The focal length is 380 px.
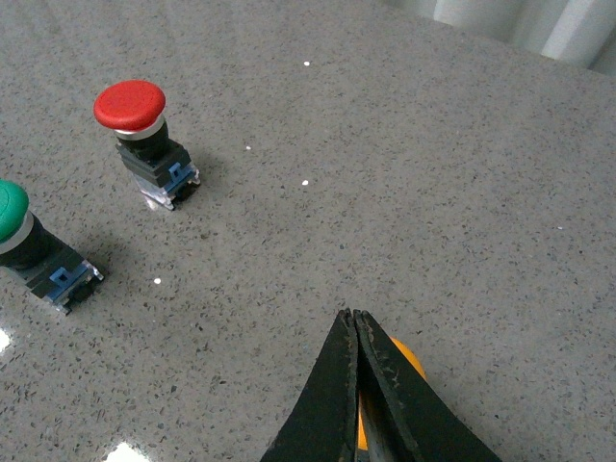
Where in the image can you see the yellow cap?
[409, 358]

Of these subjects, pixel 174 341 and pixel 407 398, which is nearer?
pixel 407 398

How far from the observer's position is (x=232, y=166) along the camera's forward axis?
0.937 ft

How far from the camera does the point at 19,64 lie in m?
0.358

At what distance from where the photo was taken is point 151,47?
0.372m

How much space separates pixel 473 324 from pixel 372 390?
16.5 centimetres

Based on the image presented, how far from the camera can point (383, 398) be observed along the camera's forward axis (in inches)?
2.71

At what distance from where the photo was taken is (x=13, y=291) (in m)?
0.232

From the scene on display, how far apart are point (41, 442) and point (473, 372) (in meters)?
0.223

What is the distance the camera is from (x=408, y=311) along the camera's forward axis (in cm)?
22.3

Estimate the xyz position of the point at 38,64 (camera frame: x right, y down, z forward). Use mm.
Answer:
(-256, -161, 359)

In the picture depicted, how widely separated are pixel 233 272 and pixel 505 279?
168 millimetres

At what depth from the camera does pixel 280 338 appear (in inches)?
8.45

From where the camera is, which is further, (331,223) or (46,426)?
(331,223)

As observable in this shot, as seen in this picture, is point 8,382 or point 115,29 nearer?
point 8,382

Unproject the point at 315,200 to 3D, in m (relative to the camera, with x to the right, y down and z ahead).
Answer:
(0.005, -0.024, 0.268)

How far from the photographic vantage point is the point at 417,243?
249mm

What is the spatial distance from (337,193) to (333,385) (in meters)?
0.210
